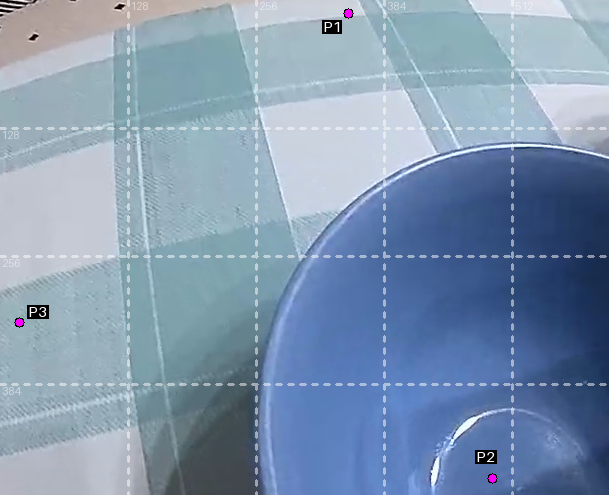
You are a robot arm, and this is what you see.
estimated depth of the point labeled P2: 167 mm
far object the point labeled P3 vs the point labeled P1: the point labeled P1
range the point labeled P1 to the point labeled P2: 276 mm
